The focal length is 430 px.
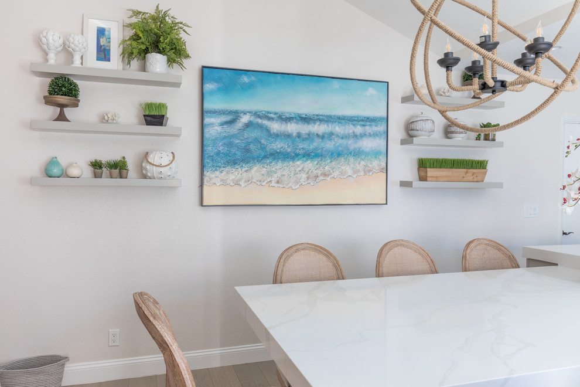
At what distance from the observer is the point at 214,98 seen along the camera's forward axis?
287 centimetres

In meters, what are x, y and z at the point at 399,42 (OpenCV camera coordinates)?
(0.86, -1.18, 3.35)

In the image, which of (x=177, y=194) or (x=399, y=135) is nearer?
(x=177, y=194)

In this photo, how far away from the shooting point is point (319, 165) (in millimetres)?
3125

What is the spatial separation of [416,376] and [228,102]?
222 centimetres

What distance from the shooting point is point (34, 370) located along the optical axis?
95.1 inches

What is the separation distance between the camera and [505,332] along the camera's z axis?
4.74 ft

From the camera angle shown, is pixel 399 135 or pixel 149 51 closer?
pixel 149 51

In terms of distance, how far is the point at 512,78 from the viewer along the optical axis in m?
3.79

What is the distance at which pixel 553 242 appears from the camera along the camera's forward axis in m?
3.91

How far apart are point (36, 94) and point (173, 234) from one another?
1.19 metres

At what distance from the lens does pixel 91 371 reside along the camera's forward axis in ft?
8.84

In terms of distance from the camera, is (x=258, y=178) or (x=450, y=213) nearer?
(x=258, y=178)

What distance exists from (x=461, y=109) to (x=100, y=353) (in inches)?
100

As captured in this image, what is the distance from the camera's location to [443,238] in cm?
353

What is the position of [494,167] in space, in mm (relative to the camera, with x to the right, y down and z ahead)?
(1771, -226, 3695)

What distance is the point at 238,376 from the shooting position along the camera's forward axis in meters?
2.80

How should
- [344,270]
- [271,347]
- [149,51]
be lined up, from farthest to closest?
[344,270] > [149,51] > [271,347]

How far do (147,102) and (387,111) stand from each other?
69.5 inches

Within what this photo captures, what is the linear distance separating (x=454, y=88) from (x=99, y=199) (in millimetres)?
2183

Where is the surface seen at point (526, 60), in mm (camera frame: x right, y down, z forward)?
(777, -438, 1404)

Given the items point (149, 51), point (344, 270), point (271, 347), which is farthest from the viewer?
point (344, 270)

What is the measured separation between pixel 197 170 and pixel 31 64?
1.13m
